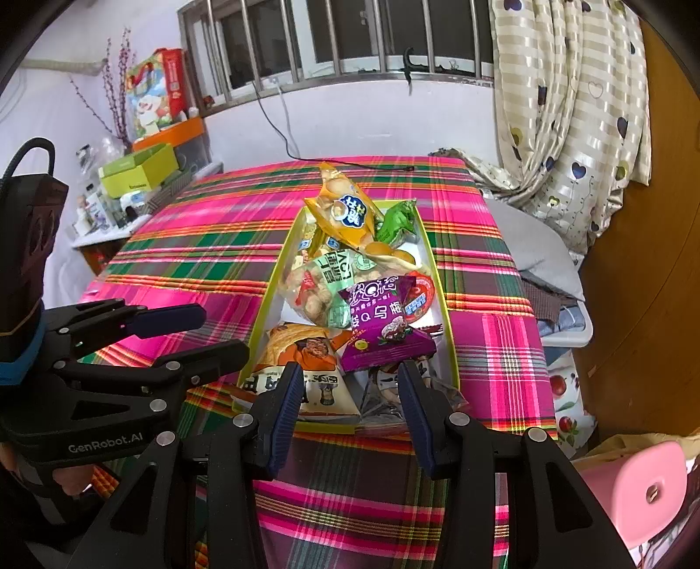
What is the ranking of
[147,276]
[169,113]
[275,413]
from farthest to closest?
[169,113], [147,276], [275,413]

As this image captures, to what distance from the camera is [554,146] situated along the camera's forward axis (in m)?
0.485

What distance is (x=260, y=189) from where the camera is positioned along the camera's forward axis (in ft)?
1.727

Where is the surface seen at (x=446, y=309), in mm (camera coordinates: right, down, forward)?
(76, 9, 201)

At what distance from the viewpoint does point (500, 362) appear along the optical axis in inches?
7.75

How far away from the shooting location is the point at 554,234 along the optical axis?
2.068 ft

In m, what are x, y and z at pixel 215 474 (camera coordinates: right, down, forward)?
(-0.034, 0.046, 0.052)

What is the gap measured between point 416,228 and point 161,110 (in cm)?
97.2

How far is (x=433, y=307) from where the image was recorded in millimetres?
229

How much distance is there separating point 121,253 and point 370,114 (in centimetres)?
78.2

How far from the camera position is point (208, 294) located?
0.300m

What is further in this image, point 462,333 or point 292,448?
point 462,333

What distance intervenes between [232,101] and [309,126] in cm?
33.0

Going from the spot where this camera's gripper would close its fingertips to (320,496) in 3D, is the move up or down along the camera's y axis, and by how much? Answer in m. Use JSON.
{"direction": "down", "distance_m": 0.098}

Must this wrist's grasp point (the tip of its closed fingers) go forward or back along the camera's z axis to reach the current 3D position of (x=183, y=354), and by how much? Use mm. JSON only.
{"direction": "back", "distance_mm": 20}

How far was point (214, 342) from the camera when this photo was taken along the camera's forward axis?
9.82 inches

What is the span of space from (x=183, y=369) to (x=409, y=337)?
13.1cm

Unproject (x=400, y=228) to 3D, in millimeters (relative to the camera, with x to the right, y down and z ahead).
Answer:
(56, -75, 283)

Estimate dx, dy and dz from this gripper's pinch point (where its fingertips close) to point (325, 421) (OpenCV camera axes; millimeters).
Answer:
(-15, 37, 19)

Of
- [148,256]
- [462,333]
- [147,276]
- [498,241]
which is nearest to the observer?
[462,333]

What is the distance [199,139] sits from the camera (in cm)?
78.1

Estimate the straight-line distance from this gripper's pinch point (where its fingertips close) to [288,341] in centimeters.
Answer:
5.5

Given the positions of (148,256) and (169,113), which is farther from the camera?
(169,113)

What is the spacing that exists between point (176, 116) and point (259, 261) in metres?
0.831

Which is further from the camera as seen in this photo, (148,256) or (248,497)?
(148,256)

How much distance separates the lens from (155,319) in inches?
5.64

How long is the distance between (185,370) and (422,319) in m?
0.190
